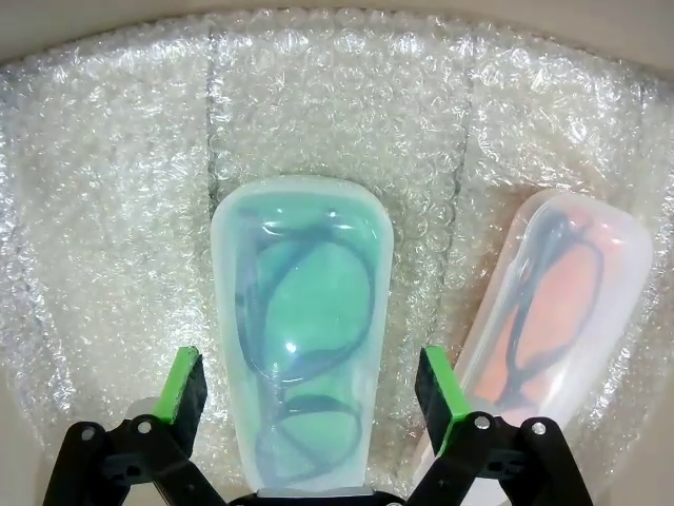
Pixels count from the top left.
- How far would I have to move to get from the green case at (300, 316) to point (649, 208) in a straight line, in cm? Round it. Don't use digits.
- fifteen centimetres
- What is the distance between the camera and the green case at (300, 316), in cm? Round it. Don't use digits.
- fourteen centimetres
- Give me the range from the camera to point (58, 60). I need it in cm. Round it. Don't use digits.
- eleven centimetres
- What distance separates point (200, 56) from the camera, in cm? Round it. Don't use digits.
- eleven centimetres
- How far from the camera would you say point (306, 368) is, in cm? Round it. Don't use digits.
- fourteen centimetres
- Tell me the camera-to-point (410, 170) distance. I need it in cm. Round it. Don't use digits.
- thirteen centimetres
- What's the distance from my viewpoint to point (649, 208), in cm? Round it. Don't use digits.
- twelve centimetres
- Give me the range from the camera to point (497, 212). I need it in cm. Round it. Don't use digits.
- thirteen centimetres
